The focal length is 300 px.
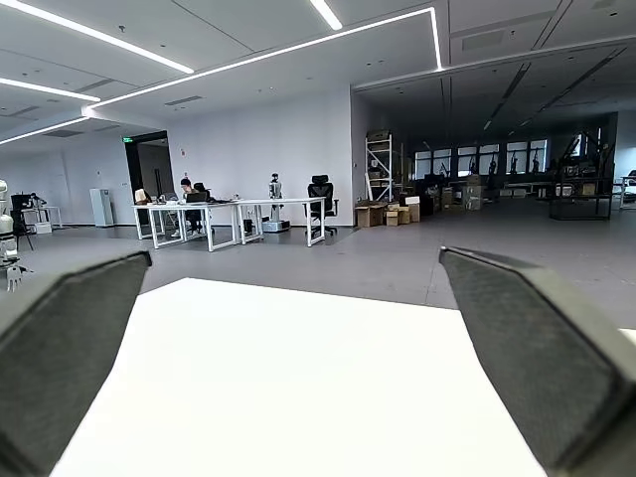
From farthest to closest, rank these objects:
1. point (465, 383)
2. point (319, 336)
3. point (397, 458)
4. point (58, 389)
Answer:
point (319, 336) → point (465, 383) → point (397, 458) → point (58, 389)

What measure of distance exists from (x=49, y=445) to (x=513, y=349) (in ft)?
0.329

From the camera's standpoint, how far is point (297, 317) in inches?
19.90

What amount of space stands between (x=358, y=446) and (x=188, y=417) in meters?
0.157

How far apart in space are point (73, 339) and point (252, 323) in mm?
436

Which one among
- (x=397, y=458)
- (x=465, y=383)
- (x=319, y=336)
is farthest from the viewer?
(x=319, y=336)

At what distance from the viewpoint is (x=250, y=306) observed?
1.858 ft

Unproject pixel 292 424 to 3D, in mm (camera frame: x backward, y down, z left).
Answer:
(-267, 154, 21)

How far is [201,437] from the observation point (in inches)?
10.07

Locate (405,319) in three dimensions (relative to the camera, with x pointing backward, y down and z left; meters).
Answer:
(-0.477, 0.108, -0.142)

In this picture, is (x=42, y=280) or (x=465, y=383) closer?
(x=42, y=280)

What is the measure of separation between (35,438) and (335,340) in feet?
1.250

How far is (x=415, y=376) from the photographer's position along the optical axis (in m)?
0.331

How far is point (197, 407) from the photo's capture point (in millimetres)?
293

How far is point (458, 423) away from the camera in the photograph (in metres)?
0.259

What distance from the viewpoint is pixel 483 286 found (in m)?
0.076

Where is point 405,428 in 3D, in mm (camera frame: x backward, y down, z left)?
(-257, 151, -76)

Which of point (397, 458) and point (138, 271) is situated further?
point (397, 458)

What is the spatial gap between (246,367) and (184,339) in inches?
5.26

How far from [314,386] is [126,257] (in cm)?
27.7

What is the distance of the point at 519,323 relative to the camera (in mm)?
63

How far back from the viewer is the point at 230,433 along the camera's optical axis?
26.0cm
